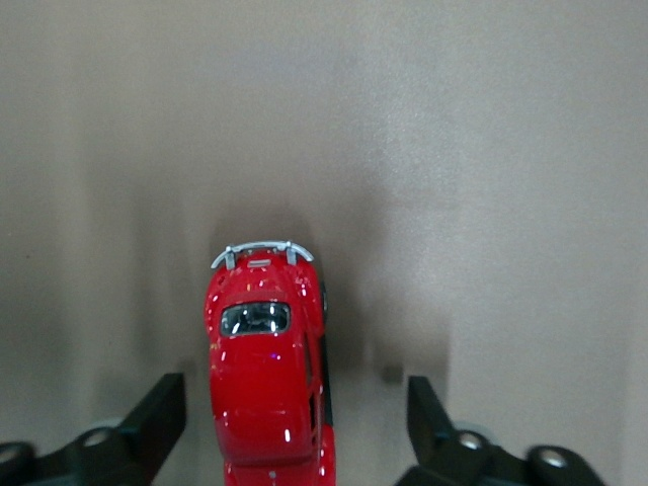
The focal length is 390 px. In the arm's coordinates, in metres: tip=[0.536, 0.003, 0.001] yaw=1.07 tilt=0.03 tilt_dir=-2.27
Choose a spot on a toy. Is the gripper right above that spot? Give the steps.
Toy: pixel (265, 375)
Going straight down, the gripper lands at: (300, 387)
Error right in the picture ≈ -0.008 m
Error up in the picture ≈ 0.021 m
Picture right, in the arm's axes = (cos(yaw), sin(yaw)) = (cos(1.07), sin(1.07)) = (0.480, 0.877)
Picture up, in the arm's axes = (-sin(yaw), cos(yaw)) = (-0.877, 0.480)
Move = error right × picture right + error up × picture up = -0.008 × (0.480, 0.877) + 0.021 × (-0.877, 0.480) = (-0.022, 0.003) m
New position = tip + move = (0.536, 0.003) + (-0.022, 0.003) = (0.514, 0.006) m
Length of the move = √((-0.022)² + 0.003²) = 0.022 m
Lined up (within 0.02 m)? 0.022 ≥ 0.02, so no
